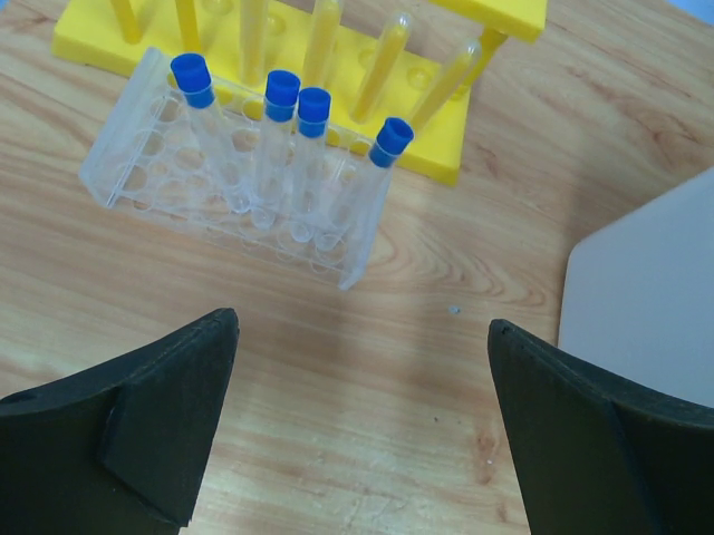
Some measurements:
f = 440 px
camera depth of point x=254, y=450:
20.7 cm
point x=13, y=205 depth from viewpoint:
20.7 cm
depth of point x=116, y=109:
19.3 cm
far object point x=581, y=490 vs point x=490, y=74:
point x=490, y=74
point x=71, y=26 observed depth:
22.2 cm
